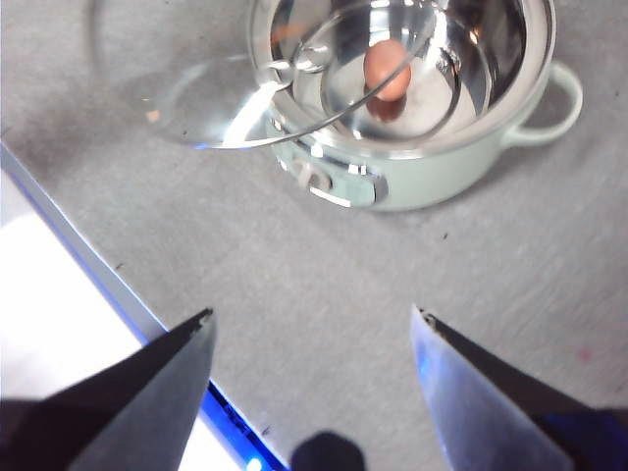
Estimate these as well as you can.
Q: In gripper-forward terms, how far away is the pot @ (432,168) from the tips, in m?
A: Around 0.217 m
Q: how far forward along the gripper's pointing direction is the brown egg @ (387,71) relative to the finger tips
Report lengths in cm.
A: Around 30.8 cm
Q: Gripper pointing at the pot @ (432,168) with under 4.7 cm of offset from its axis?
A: No
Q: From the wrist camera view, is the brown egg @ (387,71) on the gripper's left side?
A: No
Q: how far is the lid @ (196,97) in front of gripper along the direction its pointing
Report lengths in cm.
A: Around 40.9 cm
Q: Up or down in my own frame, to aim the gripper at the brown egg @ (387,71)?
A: Up
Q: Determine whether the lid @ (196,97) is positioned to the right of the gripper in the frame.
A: No
